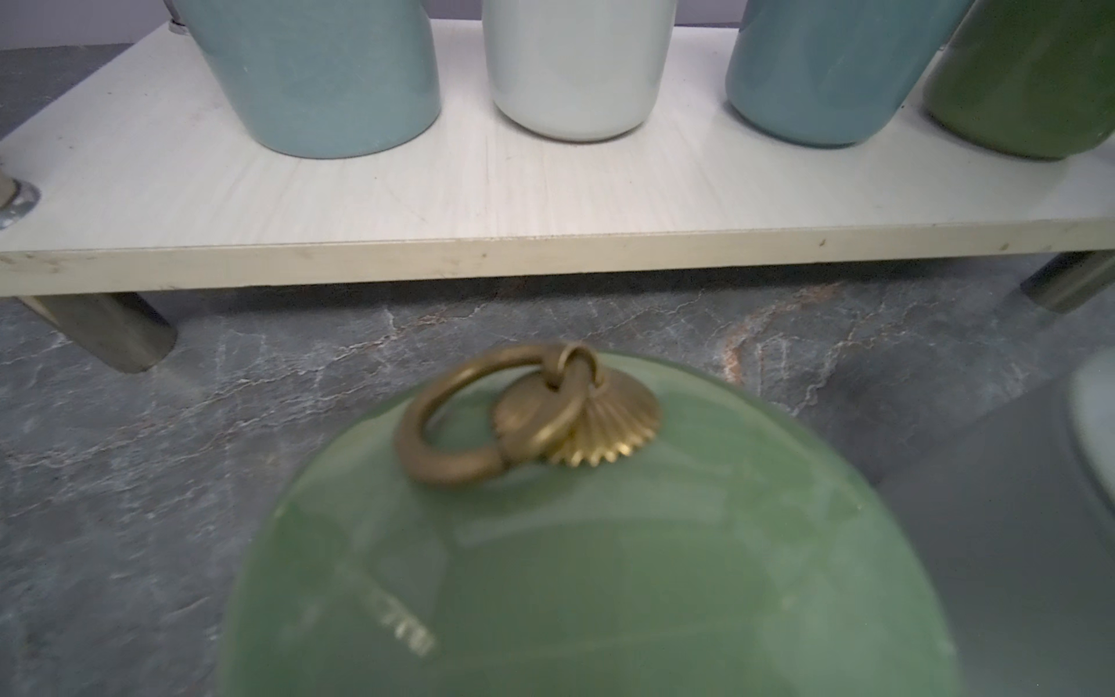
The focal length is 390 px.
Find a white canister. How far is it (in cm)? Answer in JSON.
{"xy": [575, 54], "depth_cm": 13.5}
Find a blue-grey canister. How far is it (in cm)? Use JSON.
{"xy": [327, 68], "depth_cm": 12.4}
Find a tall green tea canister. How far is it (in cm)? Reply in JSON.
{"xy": [369, 596], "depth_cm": 3.8}
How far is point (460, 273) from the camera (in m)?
0.133
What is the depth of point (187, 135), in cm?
14.9
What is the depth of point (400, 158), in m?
0.148
